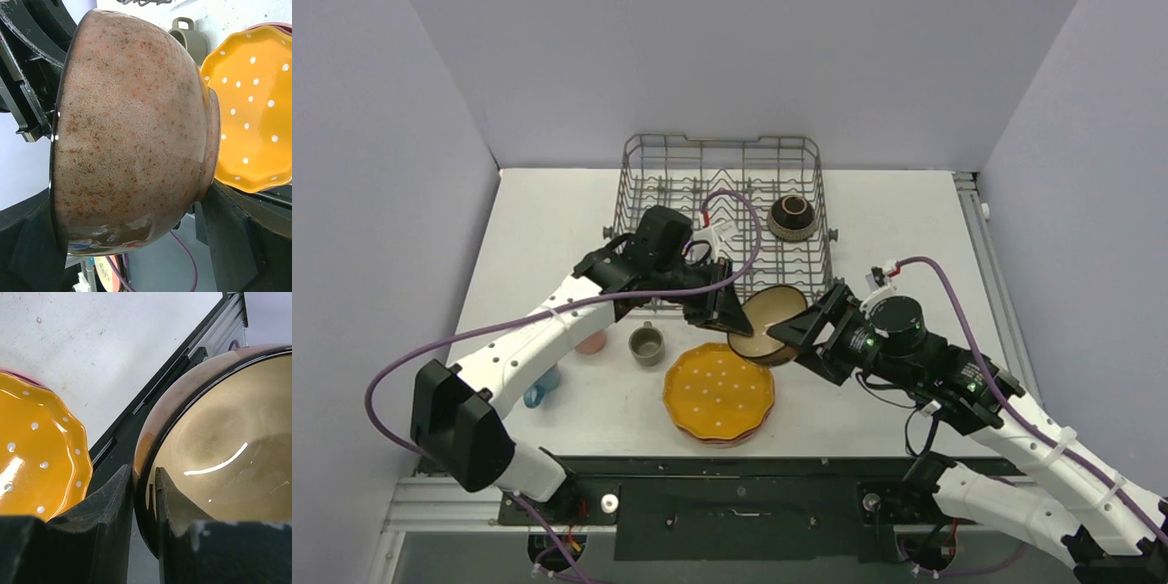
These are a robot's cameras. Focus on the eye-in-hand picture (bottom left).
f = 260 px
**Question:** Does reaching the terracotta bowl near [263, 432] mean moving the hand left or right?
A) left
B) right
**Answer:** B

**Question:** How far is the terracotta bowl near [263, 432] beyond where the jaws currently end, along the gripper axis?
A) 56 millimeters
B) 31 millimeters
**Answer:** B

